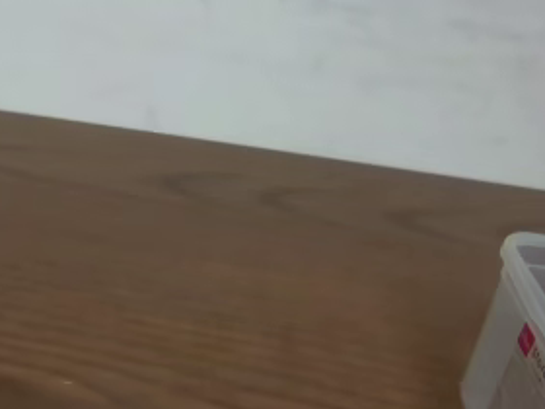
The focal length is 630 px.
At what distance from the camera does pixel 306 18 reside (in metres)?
0.565

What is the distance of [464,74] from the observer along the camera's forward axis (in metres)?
0.604

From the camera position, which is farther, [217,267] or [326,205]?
[326,205]

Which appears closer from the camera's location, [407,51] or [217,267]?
[217,267]

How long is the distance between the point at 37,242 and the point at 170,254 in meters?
0.092

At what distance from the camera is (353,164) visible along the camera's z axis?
2.106 ft

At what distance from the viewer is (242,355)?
0.367 m

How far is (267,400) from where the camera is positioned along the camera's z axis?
34.0 centimetres

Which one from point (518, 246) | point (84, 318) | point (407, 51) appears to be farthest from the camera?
point (407, 51)

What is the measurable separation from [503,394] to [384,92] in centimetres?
34.5

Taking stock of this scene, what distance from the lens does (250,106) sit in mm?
599

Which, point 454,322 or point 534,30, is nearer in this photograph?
point 454,322

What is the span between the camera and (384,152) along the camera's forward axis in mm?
636

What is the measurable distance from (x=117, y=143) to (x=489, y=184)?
1.210ft

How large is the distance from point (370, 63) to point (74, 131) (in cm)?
27.9

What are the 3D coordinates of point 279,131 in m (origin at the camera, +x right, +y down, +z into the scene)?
(0.004, -0.069, 0.615)

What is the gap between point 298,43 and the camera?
0.576 metres

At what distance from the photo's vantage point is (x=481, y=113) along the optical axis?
62.6 cm

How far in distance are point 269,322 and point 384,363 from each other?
0.240 feet

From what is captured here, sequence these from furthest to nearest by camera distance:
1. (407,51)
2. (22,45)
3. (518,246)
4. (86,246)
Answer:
1. (407,51)
2. (22,45)
3. (86,246)
4. (518,246)

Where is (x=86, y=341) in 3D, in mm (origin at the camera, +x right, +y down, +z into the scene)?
(-106, 78, 347)

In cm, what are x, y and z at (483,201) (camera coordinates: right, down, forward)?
(19.5, -0.2, 62.3)

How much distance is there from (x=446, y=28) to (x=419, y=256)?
21.0 centimetres
